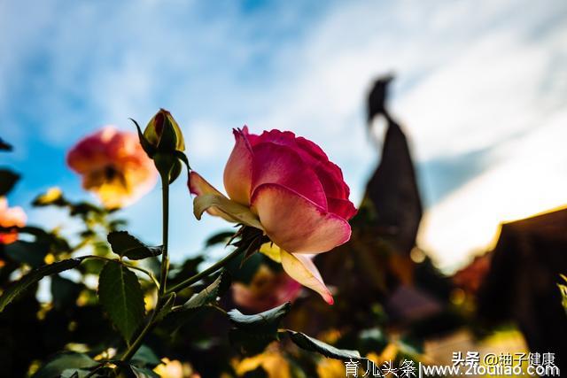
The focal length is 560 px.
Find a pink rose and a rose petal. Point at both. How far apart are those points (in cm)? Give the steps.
Pink rose: pixel (283, 199), depth ≈ 29.3 cm
Rose petal: pixel (298, 220), depth ≈ 29.7 cm
Offset in the image plane ≈ 1.3 cm
Depth offset = 29.7 - 29.3 = 0.4 cm
Straight-line distance = √(offset in the image plane² + depth offset²) = √(1.3² + 0.4²) = 1.4 cm
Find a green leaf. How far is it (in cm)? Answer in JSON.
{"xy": [121, 297], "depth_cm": 32.7}
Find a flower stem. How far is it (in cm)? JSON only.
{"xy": [163, 271], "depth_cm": 29.9}
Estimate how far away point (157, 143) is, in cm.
32.7
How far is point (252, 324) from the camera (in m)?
0.287
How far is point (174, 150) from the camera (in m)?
0.325
